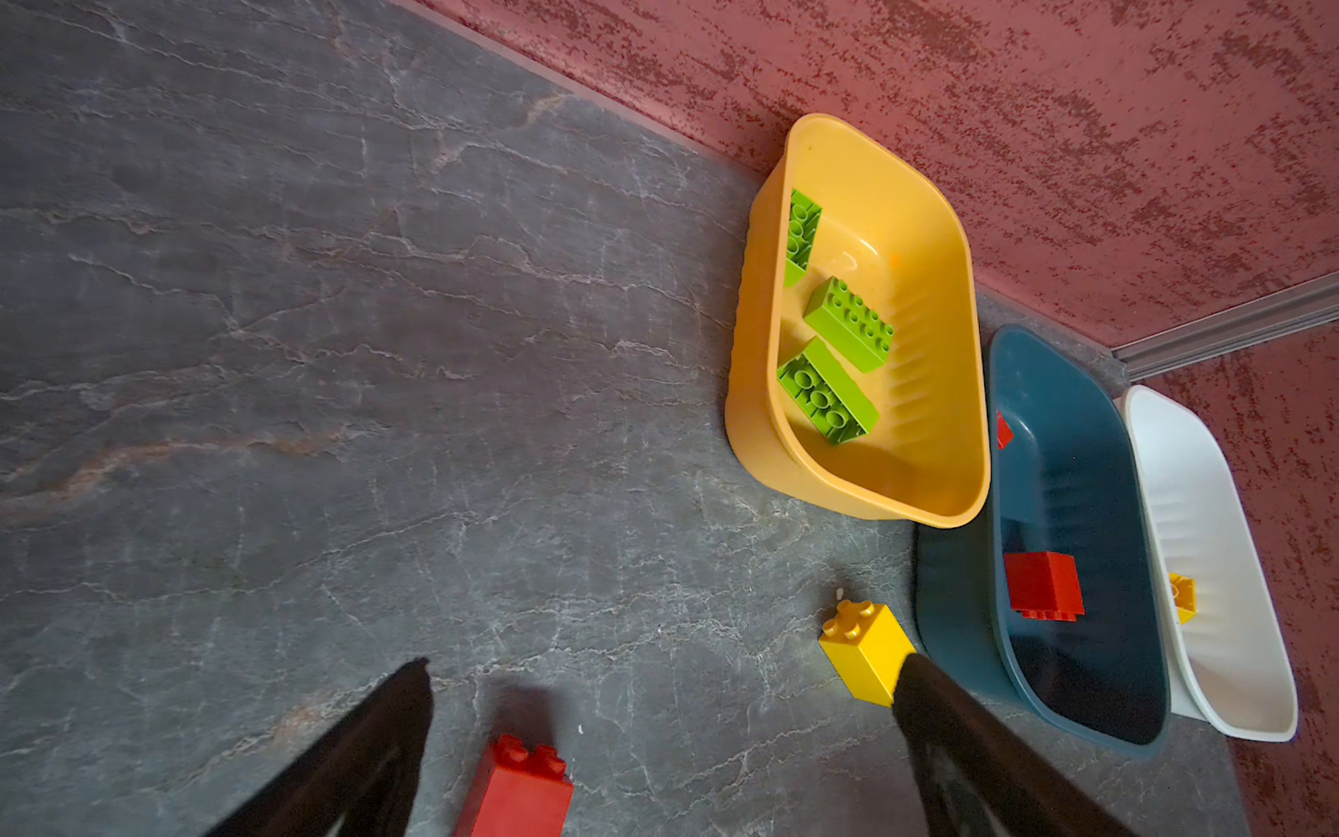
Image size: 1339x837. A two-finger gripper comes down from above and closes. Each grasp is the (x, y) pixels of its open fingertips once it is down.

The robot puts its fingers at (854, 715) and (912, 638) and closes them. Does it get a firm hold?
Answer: No

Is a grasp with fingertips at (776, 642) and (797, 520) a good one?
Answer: No

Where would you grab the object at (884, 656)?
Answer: [[836, 701], [870, 594]]

